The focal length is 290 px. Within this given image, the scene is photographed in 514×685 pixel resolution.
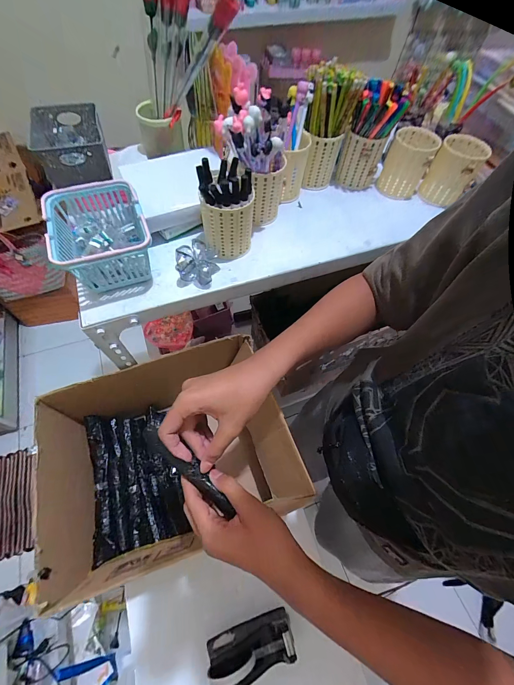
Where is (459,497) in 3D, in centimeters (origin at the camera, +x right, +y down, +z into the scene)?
(21.3, 16.4, 30.0)

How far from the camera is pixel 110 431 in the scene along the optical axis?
2.095ft

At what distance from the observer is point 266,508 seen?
0.317m

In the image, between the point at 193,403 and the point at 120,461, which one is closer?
the point at 193,403

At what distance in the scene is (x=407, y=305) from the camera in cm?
39.6

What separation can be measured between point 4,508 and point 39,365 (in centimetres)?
67.1

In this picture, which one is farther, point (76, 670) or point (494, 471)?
point (76, 670)

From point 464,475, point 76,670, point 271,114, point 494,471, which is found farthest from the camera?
point 76,670

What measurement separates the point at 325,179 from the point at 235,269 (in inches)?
11.96

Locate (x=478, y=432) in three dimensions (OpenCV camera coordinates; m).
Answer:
(0.219, 0.089, 0.282)

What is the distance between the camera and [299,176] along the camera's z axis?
552 millimetres

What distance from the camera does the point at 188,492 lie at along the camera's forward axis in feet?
1.102

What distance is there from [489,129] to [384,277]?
1.526ft

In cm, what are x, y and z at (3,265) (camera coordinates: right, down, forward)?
(-106.6, -32.3, 120.0)

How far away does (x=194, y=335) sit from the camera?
863mm

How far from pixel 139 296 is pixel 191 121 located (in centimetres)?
34.8

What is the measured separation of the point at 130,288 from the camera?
44.8 cm

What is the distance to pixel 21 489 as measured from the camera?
1.224m

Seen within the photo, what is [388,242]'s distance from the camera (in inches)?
21.35

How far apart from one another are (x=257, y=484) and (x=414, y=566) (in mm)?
338

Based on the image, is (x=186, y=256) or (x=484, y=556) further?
(x=186, y=256)

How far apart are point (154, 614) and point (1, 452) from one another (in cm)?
118.9

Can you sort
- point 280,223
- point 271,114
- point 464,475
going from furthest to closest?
point 280,223 > point 271,114 > point 464,475
